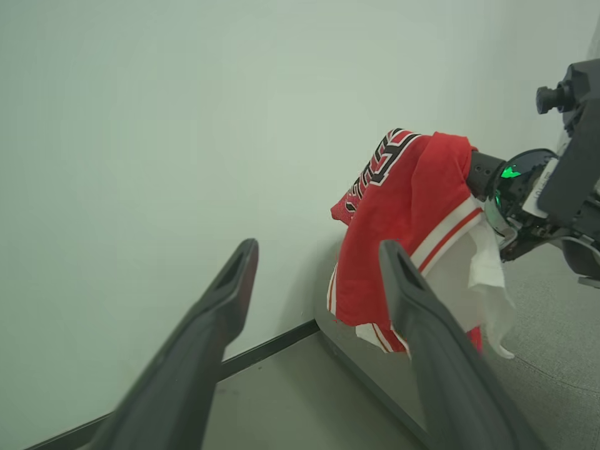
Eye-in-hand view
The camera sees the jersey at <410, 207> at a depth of 23.0 cm.
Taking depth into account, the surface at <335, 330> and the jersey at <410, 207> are 46.6 cm apart.
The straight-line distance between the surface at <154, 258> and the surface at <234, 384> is 33.8 cm.
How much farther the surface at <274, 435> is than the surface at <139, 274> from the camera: 7.9 cm.
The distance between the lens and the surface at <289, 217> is 61.7 cm.
